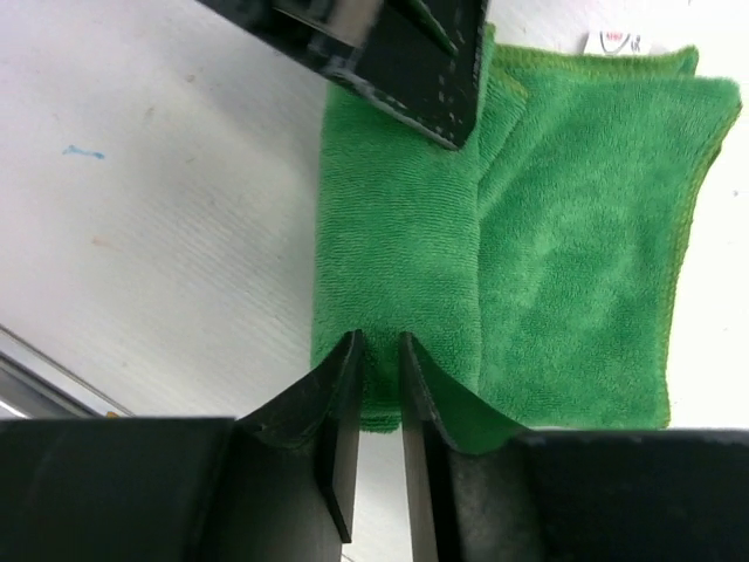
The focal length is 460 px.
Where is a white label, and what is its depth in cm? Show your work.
Location: (610, 43)
Opposite edges: (586, 43), (650, 43)
Size in the image = 650 - 586 = 64 px
True size: about 2.8 cm
Depth = focal length * true size / size in the image = 460 * 2.8 / 64 = 20.1 cm
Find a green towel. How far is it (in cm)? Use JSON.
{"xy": [527, 248], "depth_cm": 18.6}
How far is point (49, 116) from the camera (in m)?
0.184
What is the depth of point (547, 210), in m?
0.184
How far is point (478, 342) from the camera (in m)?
0.159
